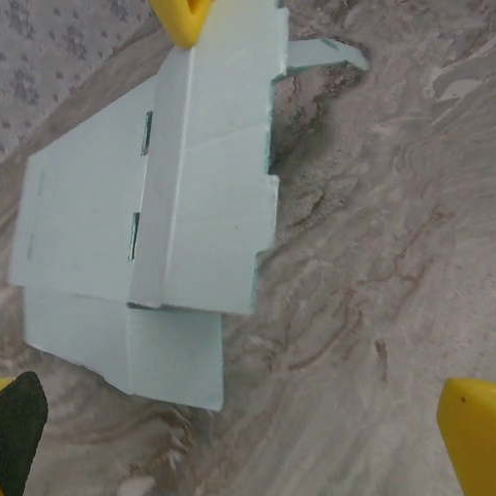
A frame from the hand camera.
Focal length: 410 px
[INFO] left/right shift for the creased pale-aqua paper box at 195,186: Left 0.5 inches.
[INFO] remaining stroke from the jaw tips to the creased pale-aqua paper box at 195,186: 1.9 inches.
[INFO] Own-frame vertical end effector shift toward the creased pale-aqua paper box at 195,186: Up.
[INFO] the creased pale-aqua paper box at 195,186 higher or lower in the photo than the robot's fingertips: Higher.
